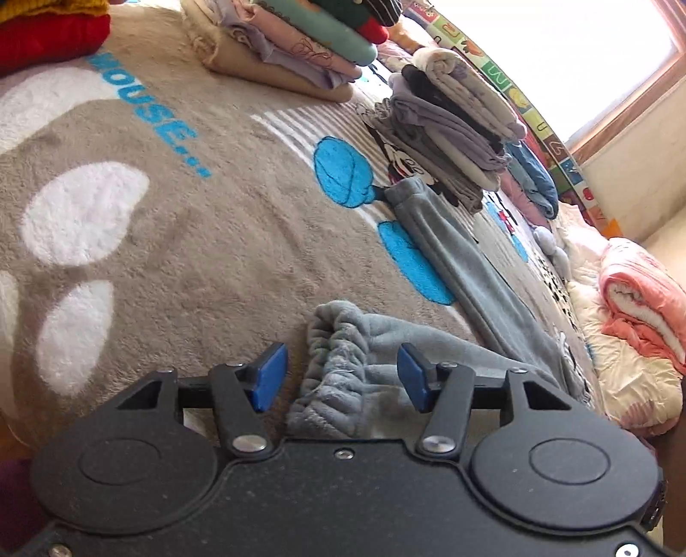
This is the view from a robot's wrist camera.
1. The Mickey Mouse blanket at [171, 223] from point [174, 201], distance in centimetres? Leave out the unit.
1.7
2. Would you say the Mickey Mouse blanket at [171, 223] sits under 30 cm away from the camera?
Yes
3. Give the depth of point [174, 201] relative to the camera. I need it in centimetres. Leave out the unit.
16.4
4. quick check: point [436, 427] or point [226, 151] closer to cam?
point [436, 427]
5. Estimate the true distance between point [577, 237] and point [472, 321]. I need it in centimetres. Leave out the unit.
133.6
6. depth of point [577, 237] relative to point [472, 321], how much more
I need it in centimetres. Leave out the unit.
89.4
